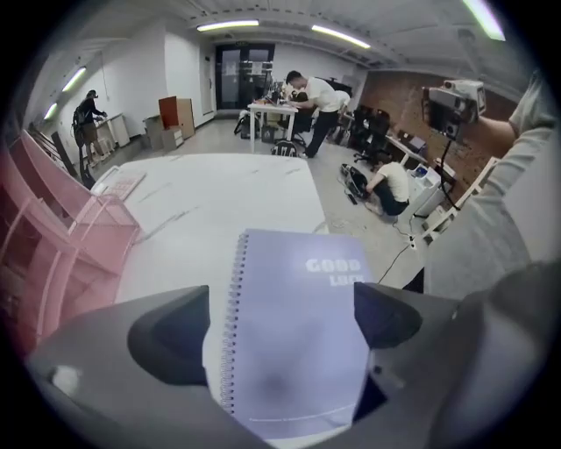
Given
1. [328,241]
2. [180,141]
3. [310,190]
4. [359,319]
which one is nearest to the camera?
[359,319]

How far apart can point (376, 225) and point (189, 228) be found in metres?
1.70

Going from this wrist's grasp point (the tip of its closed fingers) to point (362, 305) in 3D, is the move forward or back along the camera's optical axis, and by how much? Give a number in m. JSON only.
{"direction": "back", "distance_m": 0.040}

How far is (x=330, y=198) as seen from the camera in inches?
60.01

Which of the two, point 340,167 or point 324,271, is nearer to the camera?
point 324,271

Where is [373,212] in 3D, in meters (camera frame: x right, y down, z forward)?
(1.141, -0.133, 1.491)

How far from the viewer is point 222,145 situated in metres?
2.12

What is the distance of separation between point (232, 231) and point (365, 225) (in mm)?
1501

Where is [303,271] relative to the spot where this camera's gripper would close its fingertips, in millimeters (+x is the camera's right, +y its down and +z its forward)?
(17, 9, 53)

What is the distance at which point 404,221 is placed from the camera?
150.1cm

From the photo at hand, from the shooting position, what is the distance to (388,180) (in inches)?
46.93

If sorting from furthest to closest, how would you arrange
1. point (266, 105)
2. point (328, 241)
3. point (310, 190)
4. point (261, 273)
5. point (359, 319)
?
point (266, 105) → point (310, 190) → point (328, 241) → point (261, 273) → point (359, 319)

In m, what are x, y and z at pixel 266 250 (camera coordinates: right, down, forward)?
(-0.023, 0.037, 0.176)

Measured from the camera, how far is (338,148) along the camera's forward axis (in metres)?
2.83

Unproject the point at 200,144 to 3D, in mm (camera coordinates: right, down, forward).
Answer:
(-1624, -1533, 2088)

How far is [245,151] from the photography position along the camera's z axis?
6.601 ft

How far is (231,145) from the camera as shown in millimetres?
2143

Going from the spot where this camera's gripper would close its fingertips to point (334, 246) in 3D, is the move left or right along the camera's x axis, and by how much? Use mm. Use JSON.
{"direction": "right", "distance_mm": 68}

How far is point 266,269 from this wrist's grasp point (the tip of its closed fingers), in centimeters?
5.9

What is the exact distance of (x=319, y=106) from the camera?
4.951ft

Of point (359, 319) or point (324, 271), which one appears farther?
point (324, 271)

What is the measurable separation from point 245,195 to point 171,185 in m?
0.18

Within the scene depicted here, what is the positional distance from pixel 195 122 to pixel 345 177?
3766 mm

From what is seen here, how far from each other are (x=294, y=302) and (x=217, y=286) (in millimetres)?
96

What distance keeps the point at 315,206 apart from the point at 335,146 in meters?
3.48

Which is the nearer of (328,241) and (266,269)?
(266,269)

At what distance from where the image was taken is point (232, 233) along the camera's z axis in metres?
0.20
